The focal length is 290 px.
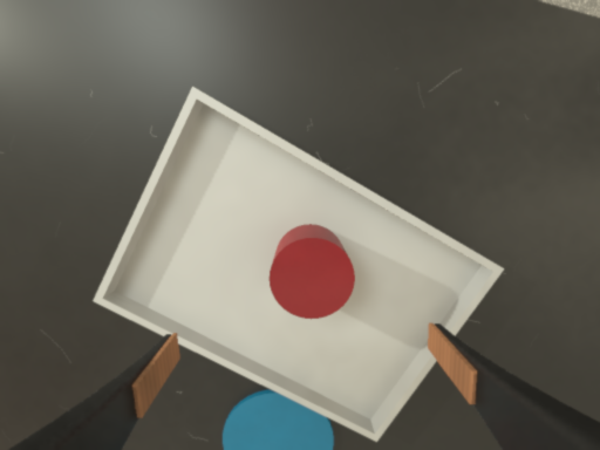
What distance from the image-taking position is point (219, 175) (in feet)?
0.652

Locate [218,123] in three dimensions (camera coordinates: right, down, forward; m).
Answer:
(-0.054, -0.067, 0.192)

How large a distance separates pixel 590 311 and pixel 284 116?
0.267m

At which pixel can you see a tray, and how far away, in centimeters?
(227, 250), 20.9 centimeters

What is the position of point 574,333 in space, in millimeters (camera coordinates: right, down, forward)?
(210, 83, 223)

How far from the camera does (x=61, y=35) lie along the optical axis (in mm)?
186

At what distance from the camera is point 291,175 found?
0.198 metres

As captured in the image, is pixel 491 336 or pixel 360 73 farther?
pixel 491 336

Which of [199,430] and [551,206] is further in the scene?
[199,430]

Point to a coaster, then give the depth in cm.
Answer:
(275, 425), 23.5 cm

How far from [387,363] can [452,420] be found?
0.078m

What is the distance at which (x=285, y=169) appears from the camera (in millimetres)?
198

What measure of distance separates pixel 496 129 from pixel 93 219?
0.285 meters

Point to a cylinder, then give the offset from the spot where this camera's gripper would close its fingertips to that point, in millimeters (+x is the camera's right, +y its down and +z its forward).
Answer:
(311,272), offset (5, -21, 45)

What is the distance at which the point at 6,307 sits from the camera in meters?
0.221

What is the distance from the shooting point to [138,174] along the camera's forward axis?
0.662ft

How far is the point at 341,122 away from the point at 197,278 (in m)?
0.149

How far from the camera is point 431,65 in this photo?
0.616 feet

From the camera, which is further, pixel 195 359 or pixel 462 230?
pixel 195 359

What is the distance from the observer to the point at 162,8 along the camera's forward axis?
18.2 centimetres
